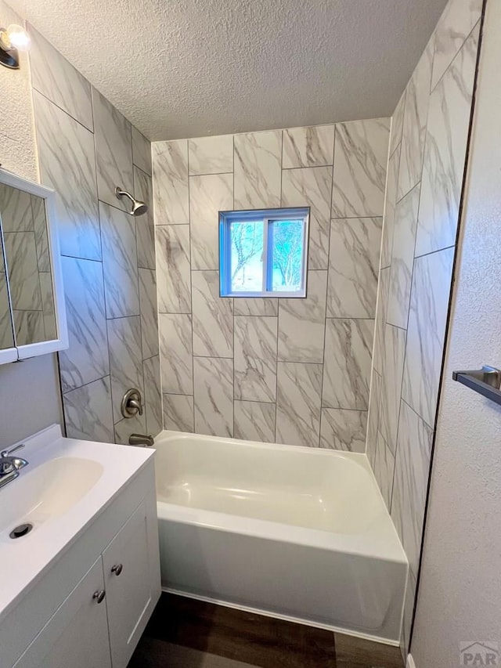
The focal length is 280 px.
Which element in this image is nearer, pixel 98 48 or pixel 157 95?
pixel 98 48

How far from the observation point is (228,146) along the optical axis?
1839mm

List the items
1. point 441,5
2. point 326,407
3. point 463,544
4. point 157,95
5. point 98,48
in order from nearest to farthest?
1. point 463,544
2. point 441,5
3. point 98,48
4. point 157,95
5. point 326,407

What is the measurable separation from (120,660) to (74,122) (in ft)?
7.17

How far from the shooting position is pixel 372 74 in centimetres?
132

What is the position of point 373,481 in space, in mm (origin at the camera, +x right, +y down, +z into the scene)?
(741, 884, 1697)

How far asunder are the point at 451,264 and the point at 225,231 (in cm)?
148

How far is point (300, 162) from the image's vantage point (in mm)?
1766

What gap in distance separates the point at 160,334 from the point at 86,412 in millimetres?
820

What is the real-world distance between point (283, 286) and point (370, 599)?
1704 mm

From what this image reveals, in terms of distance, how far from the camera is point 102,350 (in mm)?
1530

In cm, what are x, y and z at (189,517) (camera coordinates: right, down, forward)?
(-29, 88, 136)

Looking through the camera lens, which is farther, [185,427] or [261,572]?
[185,427]

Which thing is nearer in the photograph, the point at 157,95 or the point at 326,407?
the point at 157,95

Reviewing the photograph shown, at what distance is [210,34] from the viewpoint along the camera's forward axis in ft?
3.68

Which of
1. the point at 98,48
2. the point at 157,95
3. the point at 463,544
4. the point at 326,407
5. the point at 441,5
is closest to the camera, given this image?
the point at 463,544

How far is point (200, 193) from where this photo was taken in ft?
6.30

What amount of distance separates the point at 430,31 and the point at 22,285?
186 centimetres

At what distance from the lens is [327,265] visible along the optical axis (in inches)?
71.9

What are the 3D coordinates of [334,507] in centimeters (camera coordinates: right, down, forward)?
(55, 114, 185)

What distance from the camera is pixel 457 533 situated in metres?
0.82

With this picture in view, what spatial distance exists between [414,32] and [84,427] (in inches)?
88.3

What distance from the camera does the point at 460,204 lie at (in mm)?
867
